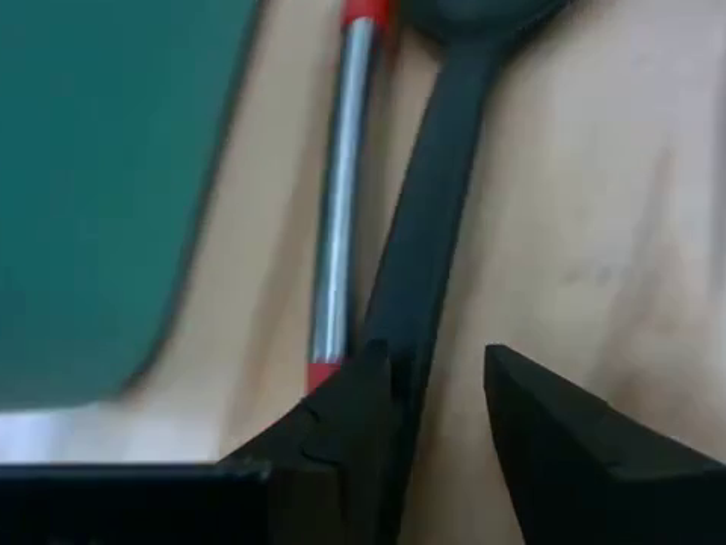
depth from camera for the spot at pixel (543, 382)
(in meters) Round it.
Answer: 0.08 meters
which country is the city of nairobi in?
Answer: kenya
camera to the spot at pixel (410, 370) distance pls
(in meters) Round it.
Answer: 0.12 meters
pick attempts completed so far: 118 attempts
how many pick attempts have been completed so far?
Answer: 118 pick attempts have been completed so far.
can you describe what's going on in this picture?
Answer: a dark gripper is reaching in over a light wooden surface, close to a long black utensil. beside the utensil is a silver rod with red ends, and a flat green object with a rounded corner sits on the left. the picture is a bit blurry.
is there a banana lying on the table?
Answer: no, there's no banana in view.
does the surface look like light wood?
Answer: yes, it does
